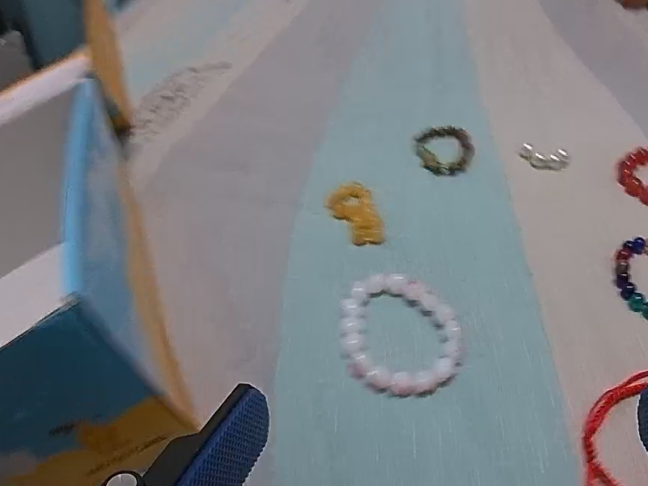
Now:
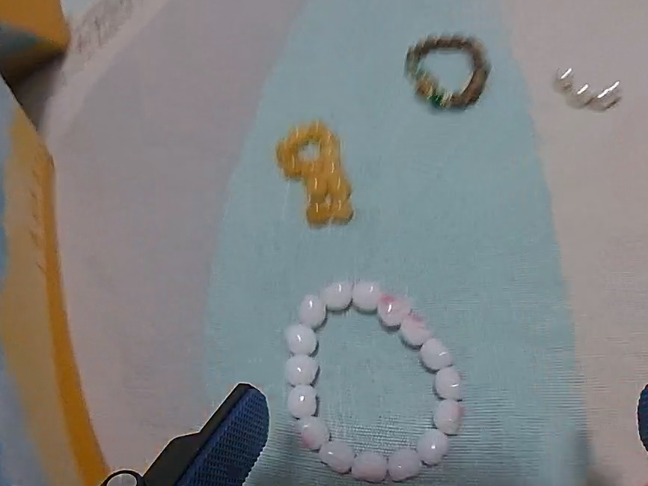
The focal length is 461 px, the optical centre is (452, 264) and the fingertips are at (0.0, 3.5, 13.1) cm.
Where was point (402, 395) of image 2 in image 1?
[423, 341]
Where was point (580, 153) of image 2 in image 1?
[539, 198]
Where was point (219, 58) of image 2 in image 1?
[273, 141]
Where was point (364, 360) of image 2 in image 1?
[396, 322]
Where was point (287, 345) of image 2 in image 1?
[342, 311]
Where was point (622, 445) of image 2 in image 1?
[579, 369]
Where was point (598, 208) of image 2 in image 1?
[552, 230]
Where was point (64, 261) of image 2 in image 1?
[159, 268]
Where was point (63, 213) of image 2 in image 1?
[155, 238]
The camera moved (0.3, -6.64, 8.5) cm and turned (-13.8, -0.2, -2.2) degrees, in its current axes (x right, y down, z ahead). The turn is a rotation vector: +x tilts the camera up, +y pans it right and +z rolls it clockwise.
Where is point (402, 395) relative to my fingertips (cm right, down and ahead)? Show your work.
Same point in image 1: (423, 341)
Lens distortion: small
Corrected for the turn = (423, 341) rotated by (13.8, 0.2, 2.2) degrees = (424, 228)
Disparity in y = 228 - 395 = -167 px
Pixels from centre = 228 - 264 = -36 px
Depth = (focal length · move down - pixels from centre · move ahead) / disparity = (461 · (-6.64) - (-36) · 8.5) / (-167) = (-3061.04 - (-306)) / (-167) = -2755.04 / (-167) = 16.5 cm
Right of the camera = (x - centre x) · depth / focal length = (402 - 452) · 16.5 / 461 = -1.8 cm
Down from the camera = (y - centre y) · depth / focal length = (395 - 264) · 16.5 / 461 = 4.7 cm
Offset = (right, down, depth) - fingertips = (-1.8, 4.7, 16.5) - (0.0, 3.5, 13.1) = (-1.8, 1.2, 3.4) cm
Would the fingertips close on that exact spot? no
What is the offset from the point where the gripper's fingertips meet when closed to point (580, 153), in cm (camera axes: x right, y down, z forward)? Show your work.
Same point in image 1: (539, 198)
Lens distortion: small
Corrected for the turn = (539, 198) rotated by (13.8, 0.2, 2.2) degrees = (551, 82)
Disparity in y = 82 - 153 = -71 px
Pixels from centre = 82 - 264 = -182 px
Depth = (focal length · move down - pixels from centre · move ahead) / disparity = (461 · (-6.64) - (-182) · 8.5) / (-71) = (-3061.04 - (-1547)) / (-71) = -1514.04 / (-71) = 21.3 cm
Right of the camera ≈ 6.2 cm
Down from the camera ≈ -5.4 cm
Offset = (right, down, depth) - fingertips = (6.2, -5.4, 21.3) - (0.0, 3.5, 13.1) = (6.2, -8.9, 8.2) cm
Would the fingertips close on that exact spot? no
